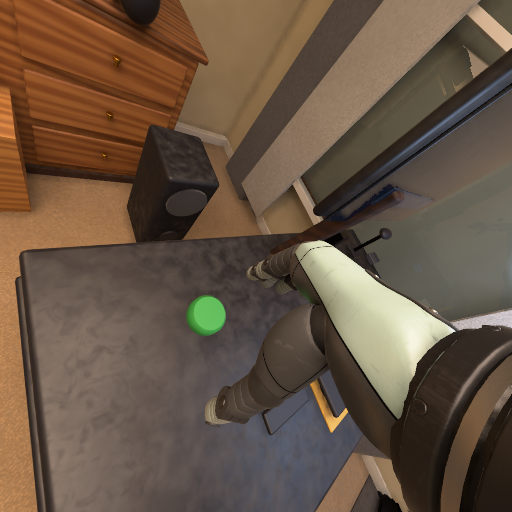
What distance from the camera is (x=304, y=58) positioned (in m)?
1.443

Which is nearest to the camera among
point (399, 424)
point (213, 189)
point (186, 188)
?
point (399, 424)

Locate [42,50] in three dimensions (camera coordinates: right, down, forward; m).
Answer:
(-0.766, -0.737, 0.800)

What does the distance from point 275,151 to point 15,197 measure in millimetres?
1480

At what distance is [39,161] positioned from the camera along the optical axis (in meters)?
1.162

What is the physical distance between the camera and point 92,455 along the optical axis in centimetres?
35.7

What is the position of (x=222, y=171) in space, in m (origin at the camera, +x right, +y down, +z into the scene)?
(-0.322, -0.813, 2.146)

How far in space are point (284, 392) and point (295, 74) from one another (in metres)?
1.919

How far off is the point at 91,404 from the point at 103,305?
0.173m

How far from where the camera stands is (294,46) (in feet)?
5.312

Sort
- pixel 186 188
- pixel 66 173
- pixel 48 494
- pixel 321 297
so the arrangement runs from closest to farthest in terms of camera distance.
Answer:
1. pixel 321 297
2. pixel 48 494
3. pixel 186 188
4. pixel 66 173

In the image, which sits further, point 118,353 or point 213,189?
point 213,189

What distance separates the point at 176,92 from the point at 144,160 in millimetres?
377

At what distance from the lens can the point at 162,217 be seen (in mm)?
1119

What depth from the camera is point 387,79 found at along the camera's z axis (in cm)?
109.6

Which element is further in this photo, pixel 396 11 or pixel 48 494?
pixel 396 11

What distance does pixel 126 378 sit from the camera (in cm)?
42.5

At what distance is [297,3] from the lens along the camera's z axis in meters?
1.521

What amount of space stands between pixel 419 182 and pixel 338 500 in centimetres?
183.0

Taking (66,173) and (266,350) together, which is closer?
(266,350)

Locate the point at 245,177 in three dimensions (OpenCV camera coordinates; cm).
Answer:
(-9.3, -69.6, 197.8)

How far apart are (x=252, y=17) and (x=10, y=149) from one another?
164.0 centimetres

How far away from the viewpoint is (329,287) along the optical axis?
0.097 meters
